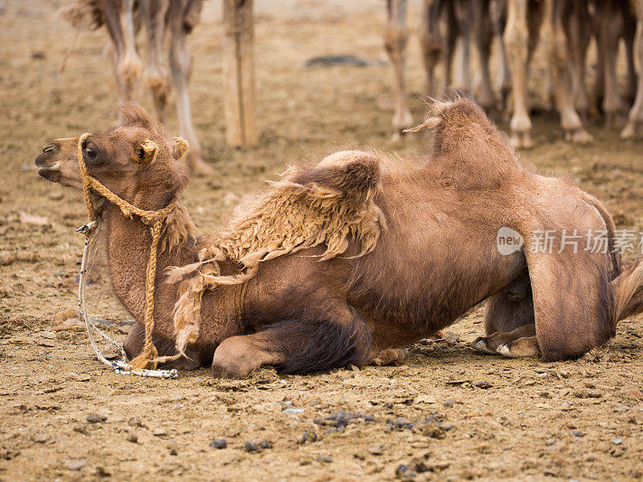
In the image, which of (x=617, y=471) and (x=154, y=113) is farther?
(x=154, y=113)

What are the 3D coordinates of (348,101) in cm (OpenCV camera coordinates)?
(43, -221, 2792)

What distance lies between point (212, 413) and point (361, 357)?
1.52 metres

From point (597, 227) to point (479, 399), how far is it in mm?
1739

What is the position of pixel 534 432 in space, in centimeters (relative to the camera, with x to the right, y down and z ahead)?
(91, 81, 746)

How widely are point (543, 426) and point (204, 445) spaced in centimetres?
149

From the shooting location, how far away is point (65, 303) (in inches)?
479

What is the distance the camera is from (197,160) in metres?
19.8

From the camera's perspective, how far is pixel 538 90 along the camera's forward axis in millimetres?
30502

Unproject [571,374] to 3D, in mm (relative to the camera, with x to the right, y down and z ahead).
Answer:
(1280, 686, 9021)

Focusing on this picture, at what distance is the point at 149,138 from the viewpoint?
905 centimetres

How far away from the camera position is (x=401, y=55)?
78.2ft

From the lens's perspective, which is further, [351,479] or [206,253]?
[206,253]

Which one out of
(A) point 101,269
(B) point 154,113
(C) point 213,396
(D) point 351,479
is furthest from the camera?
(B) point 154,113

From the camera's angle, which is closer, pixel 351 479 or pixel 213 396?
pixel 351 479

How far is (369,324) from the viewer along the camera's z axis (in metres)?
9.39

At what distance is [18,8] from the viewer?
1629 inches

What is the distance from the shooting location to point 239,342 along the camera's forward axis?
8769mm

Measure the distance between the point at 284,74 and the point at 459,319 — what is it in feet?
70.5

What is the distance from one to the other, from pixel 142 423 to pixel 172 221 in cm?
177

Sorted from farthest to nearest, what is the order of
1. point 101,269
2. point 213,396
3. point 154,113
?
point 154,113, point 101,269, point 213,396

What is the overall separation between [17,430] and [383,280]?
238 centimetres

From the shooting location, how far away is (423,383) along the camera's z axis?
8.78 meters
